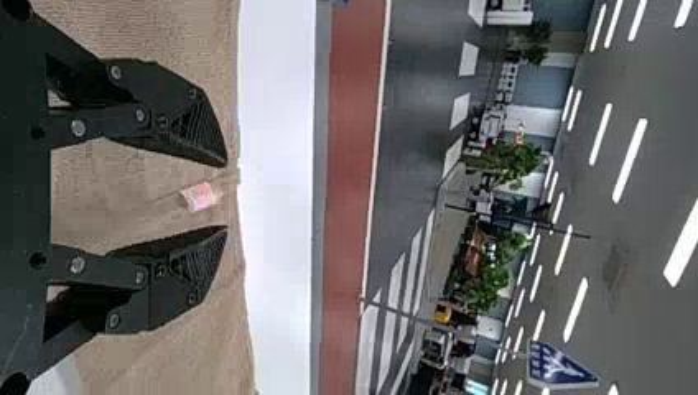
| sensor-to-point at <432, 124> distance | 5.0 m |
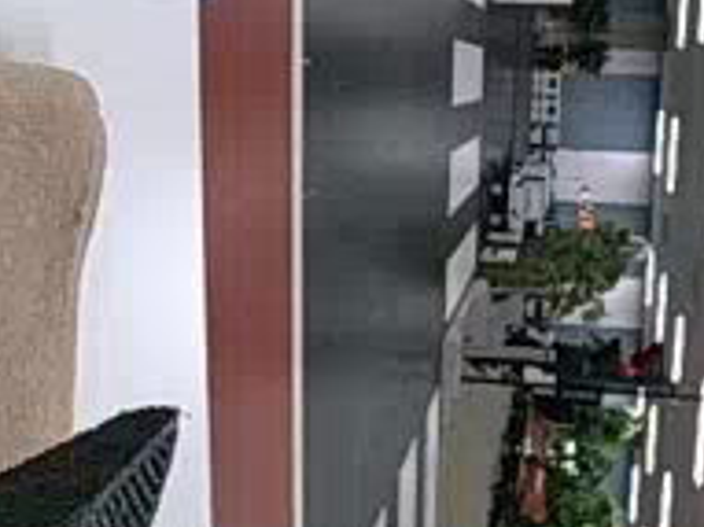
| sensor-to-point at <595, 86> distance | 12.0 m |
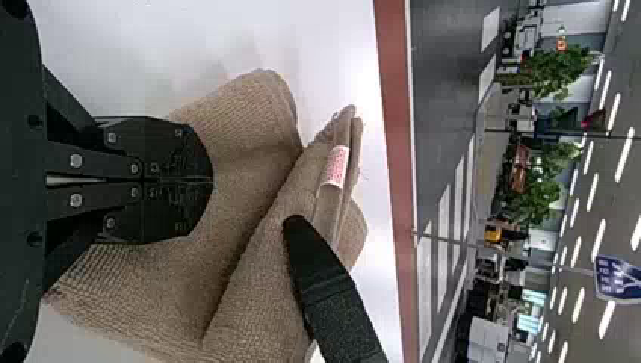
| sensor-to-point at <357, 21> distance | 0.4 m |
